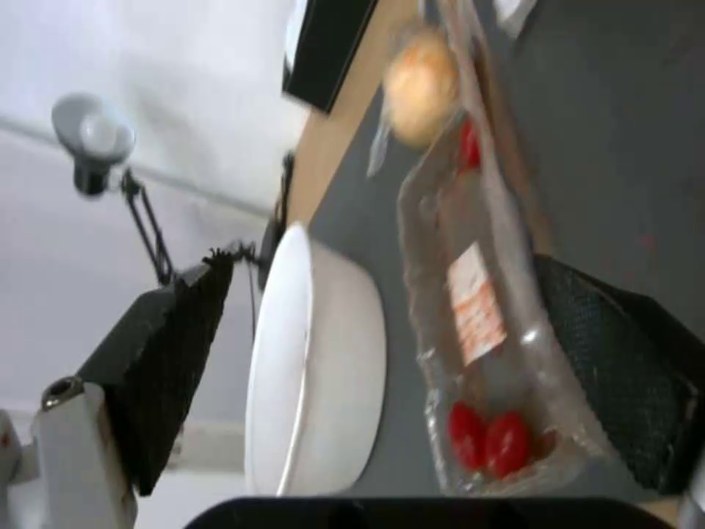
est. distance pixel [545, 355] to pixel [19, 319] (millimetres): 1132
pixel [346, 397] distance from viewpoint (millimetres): 319
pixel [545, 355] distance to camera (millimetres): 203
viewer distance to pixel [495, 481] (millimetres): 195
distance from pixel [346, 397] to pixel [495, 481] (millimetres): 150
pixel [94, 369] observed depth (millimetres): 74
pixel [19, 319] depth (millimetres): 866
